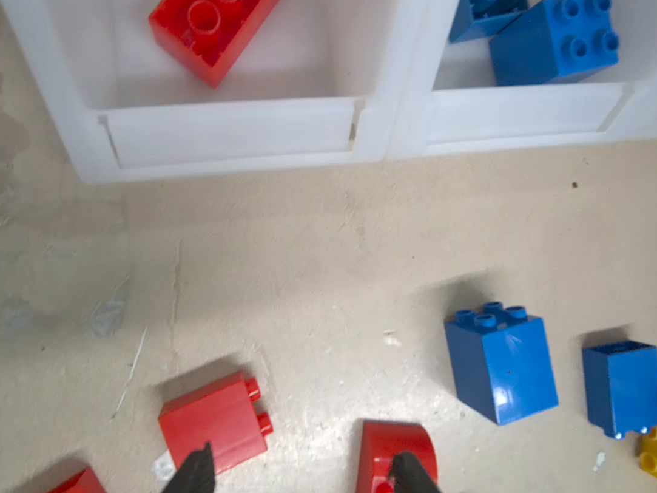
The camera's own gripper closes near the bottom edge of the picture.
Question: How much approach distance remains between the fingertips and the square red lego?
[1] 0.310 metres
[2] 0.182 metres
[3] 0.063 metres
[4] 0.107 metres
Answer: 3

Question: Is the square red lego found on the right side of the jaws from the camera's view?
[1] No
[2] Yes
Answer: 1

